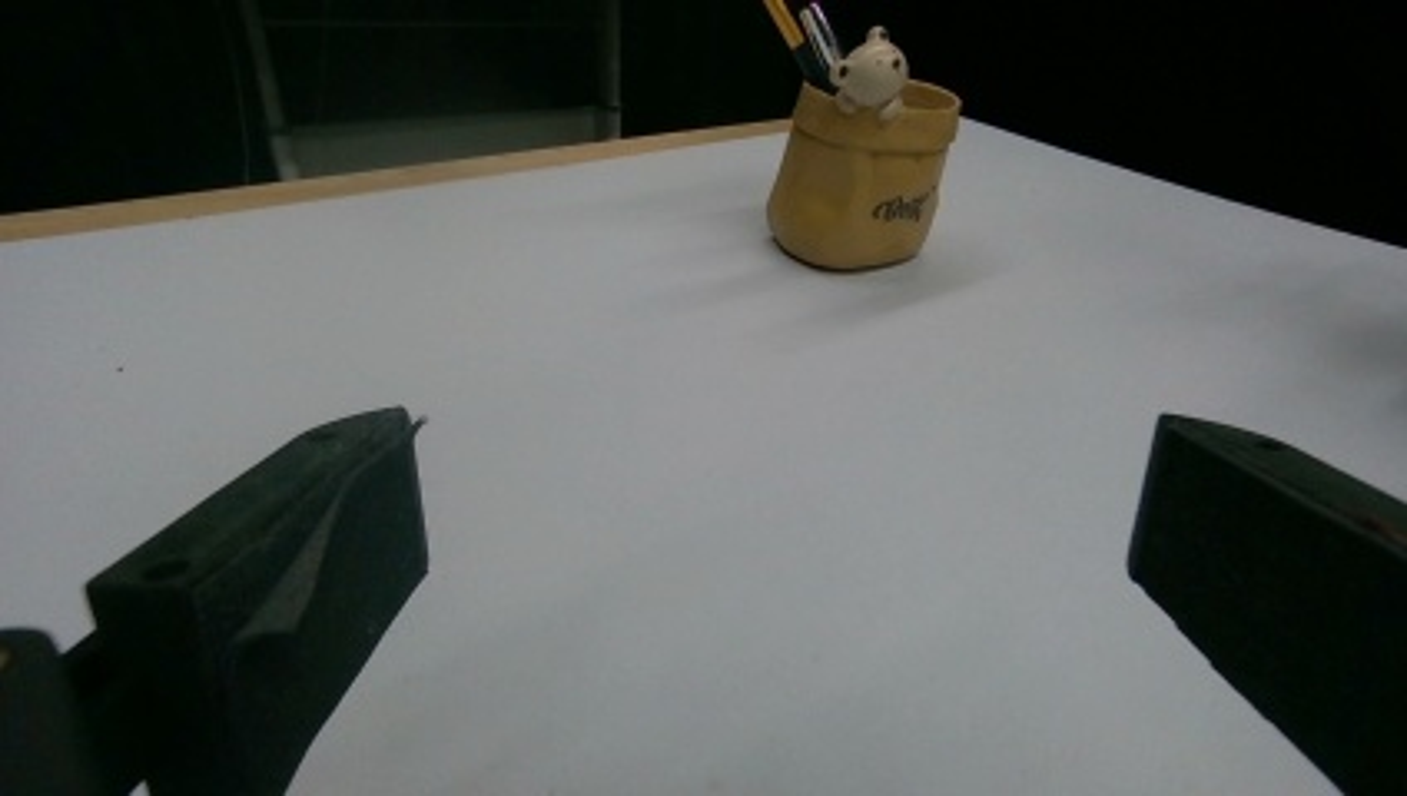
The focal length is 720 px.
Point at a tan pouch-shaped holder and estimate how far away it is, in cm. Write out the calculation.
Position in the image: (851, 203)
Edges: (784, 153), (938, 191)
Apparent size = √((938 - 784)² + (191 - 153)²) = 159 px
True size ≈ 7.6 cm
Depth = focal length × true size / apparent size = 720 × 7.6 / 159 = 34.4 cm
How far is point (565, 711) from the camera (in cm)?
15.6
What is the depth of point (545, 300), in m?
0.310
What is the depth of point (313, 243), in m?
0.335
